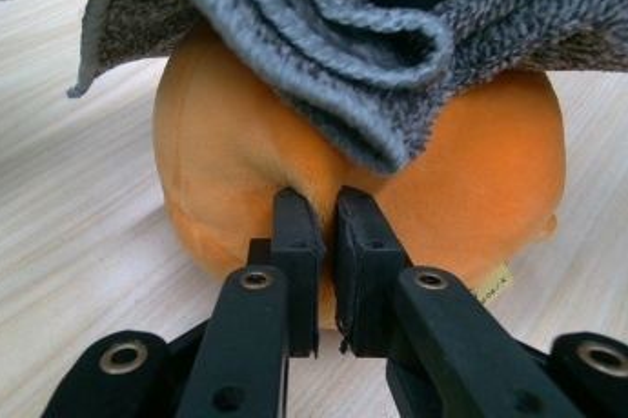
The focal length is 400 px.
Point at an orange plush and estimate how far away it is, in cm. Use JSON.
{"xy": [468, 202], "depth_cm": 10.2}
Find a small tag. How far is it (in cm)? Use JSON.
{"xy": [503, 278], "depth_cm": 16.4}
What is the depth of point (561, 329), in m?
0.16
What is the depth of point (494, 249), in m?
0.11
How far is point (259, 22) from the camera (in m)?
0.08
